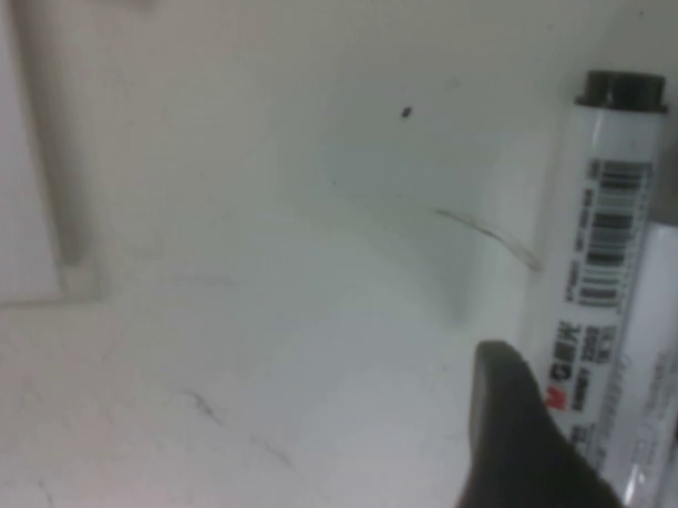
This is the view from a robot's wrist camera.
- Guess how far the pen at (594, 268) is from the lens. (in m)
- 0.115 meters
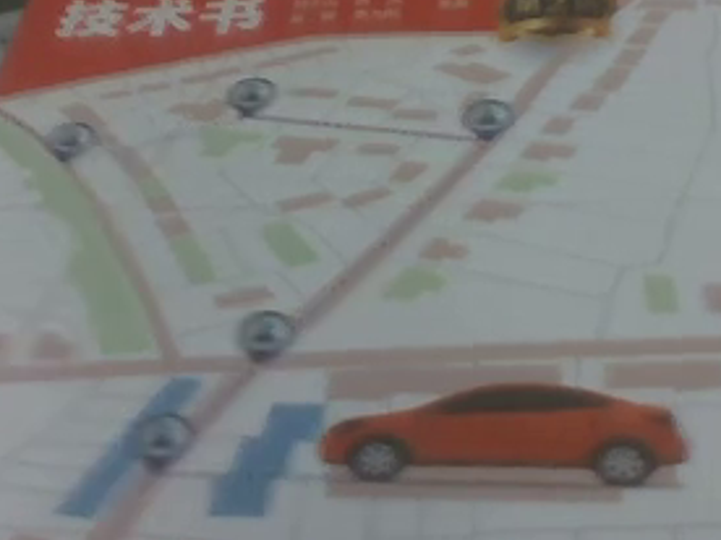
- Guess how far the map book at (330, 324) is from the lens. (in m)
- 0.299 meters
